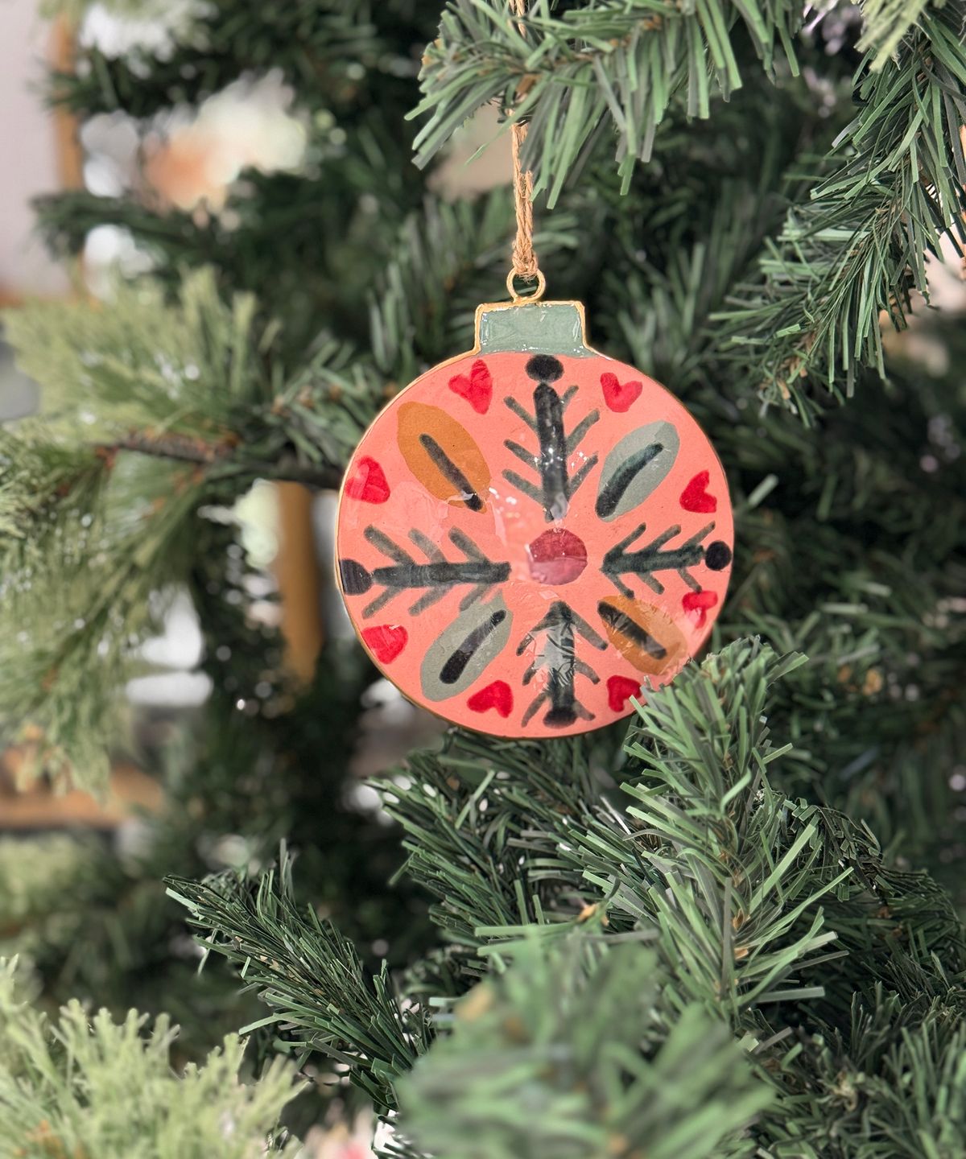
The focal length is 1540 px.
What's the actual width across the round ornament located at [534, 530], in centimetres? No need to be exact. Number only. 8
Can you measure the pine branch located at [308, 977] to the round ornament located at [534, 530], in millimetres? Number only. 101
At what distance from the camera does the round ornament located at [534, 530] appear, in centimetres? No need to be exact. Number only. 32
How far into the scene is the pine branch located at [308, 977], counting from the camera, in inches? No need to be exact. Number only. 12
